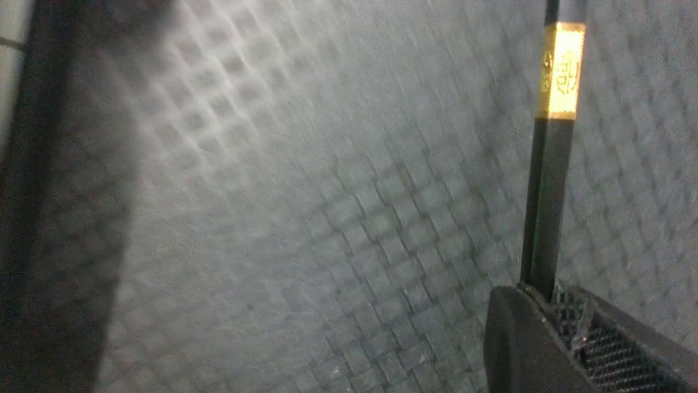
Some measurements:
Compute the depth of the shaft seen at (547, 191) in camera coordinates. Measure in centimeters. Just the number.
11.1
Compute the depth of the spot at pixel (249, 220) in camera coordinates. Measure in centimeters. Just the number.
17.1
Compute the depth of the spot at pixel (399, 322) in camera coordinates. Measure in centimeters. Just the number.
18.0
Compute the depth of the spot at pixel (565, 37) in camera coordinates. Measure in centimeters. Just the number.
10.6
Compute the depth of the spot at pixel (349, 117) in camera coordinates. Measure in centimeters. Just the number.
16.7
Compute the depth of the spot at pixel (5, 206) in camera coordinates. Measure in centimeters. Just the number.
15.3
